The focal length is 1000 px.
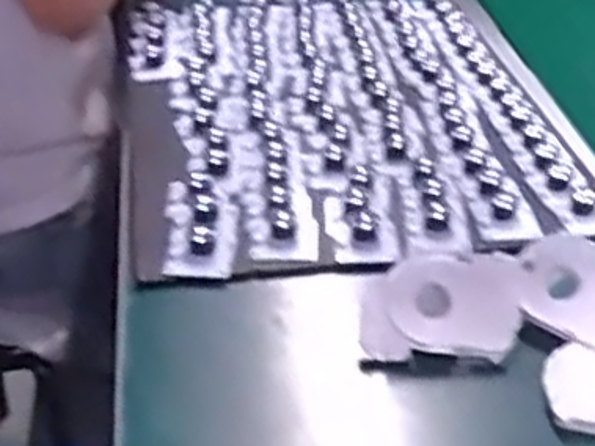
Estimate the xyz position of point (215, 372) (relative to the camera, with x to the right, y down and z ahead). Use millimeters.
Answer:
(-49, 90, 599)

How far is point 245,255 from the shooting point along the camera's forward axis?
69.7 centimetres

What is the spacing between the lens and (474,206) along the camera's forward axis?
74.0cm

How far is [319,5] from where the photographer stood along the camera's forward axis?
104.4 cm

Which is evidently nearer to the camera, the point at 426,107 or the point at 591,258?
the point at 591,258

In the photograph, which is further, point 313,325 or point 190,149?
point 190,149

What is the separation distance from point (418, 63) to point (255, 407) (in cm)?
46.5

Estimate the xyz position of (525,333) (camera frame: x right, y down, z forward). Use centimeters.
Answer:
(14.3, 6.9, 61.6)

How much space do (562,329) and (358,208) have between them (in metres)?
0.182

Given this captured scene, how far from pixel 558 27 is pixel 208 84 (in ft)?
2.722

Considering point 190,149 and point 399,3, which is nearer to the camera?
point 190,149

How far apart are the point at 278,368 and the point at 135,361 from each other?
87mm

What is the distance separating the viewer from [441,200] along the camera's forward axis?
74.5 centimetres

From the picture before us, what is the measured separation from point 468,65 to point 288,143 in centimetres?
22.5

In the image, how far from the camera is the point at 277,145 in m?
0.801

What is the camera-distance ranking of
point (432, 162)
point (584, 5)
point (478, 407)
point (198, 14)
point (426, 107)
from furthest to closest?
point (584, 5)
point (198, 14)
point (426, 107)
point (432, 162)
point (478, 407)

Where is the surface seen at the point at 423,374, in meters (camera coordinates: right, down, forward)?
(0.078, 0.094, 0.609)

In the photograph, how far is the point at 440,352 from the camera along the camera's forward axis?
0.610 m

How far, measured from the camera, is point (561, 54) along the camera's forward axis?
1.558 metres

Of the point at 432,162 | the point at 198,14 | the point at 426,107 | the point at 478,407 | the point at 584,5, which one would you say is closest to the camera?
the point at 478,407

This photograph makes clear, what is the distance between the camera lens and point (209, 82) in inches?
35.49

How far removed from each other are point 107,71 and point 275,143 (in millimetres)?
308

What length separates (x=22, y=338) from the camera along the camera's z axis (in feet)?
3.536
